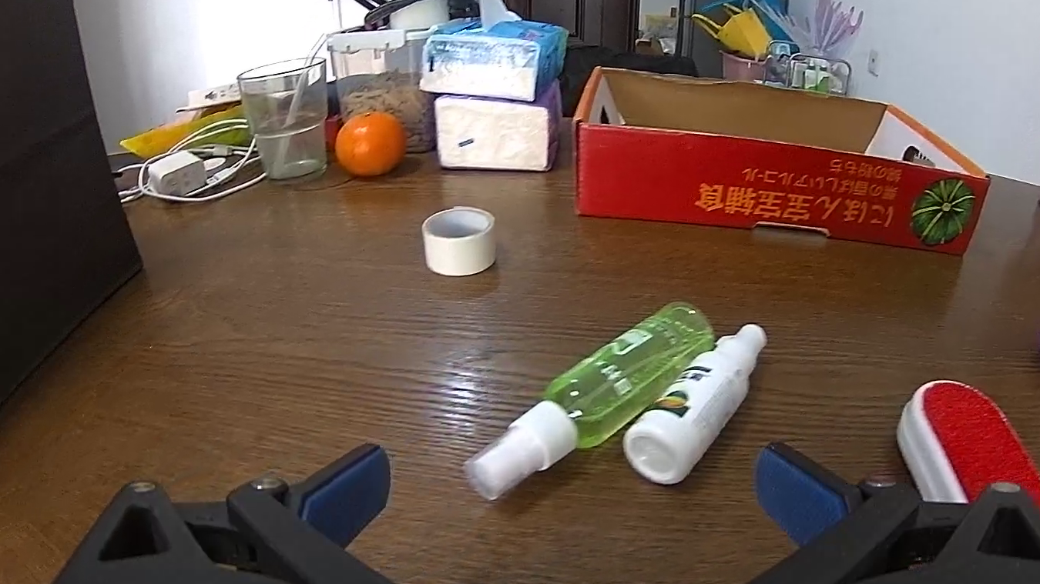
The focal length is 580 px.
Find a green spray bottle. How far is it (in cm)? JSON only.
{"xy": [615, 385], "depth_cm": 22.5}
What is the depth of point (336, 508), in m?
0.107
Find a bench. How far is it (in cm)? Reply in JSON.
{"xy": [270, 347], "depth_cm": 27.9}
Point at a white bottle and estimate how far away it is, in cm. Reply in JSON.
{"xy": [692, 408], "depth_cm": 21.3}
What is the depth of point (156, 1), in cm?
225.0
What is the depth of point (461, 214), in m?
0.361
